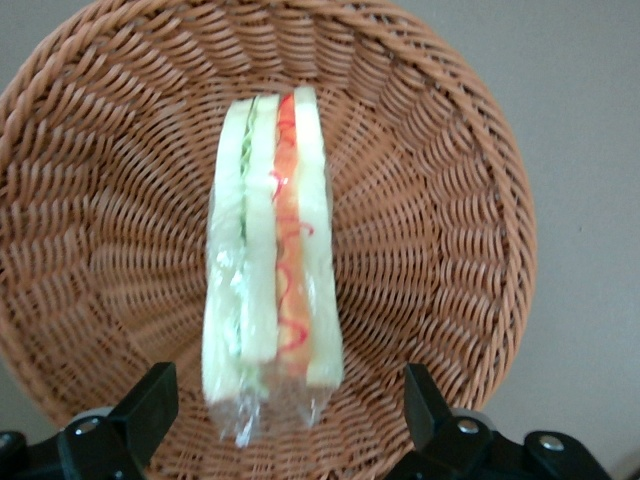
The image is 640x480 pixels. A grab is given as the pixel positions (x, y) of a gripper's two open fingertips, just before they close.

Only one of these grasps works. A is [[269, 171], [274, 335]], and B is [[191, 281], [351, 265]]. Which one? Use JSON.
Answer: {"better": "B", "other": "too_narrow"}

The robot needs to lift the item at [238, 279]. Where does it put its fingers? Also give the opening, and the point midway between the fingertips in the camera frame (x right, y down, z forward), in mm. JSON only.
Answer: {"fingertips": [[187, 262], [356, 252]], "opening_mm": 74, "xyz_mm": [-22, 5, 170]}

